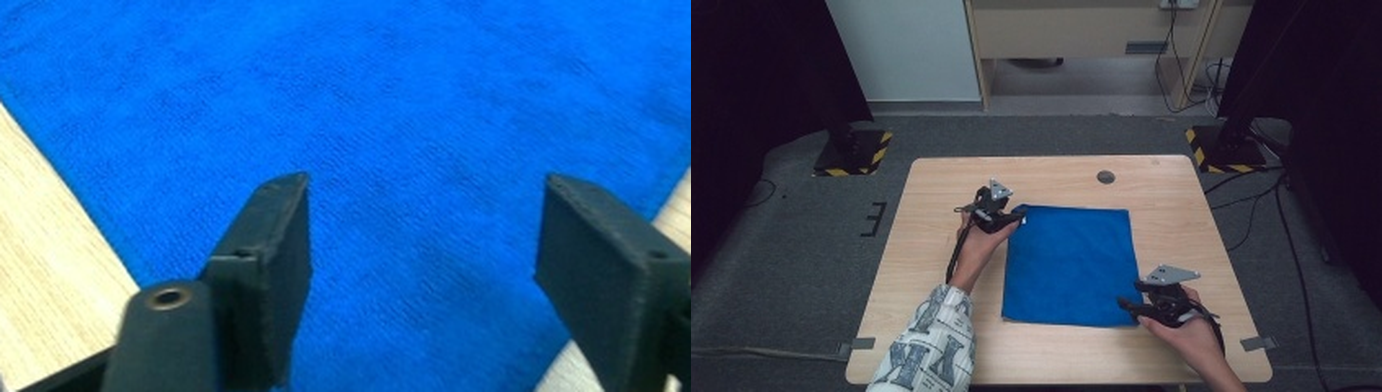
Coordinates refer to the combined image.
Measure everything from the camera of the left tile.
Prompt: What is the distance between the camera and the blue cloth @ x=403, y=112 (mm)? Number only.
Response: 168

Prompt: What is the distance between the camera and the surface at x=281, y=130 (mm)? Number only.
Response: 172

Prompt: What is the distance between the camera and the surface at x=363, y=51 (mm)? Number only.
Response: 184

